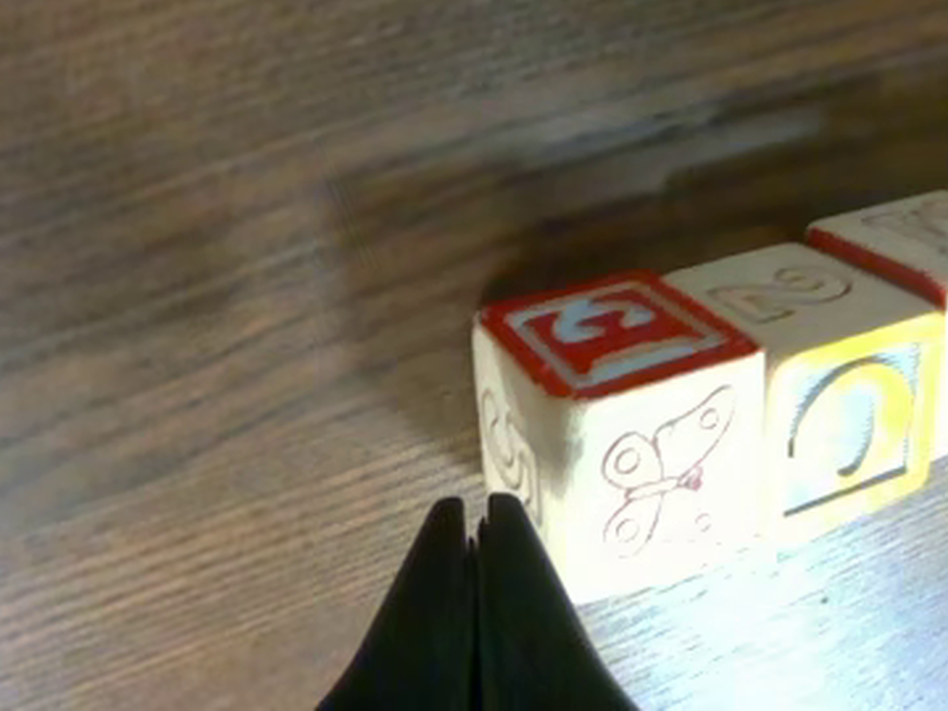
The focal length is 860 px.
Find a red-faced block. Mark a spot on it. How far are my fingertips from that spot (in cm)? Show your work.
Where the fingertips would meet: pixel (475, 542), depth ≈ 9.5 cm
Red-faced block: pixel (620, 377), depth ≈ 10.4 cm
Forward = object depth − fingertip depth = 10.4 − 9.5 = 0.9 cm
Right of the fingertips ≈ 1.7 cm
Down from the fingertips ≈ -1.7 cm
Distance = √(forward² + right² + down²) = √(0.9² + 1.7² + (-1.7)²) = 2.6 cm
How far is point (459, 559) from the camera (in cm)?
7.8
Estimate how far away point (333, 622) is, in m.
0.13
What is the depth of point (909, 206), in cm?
14.5
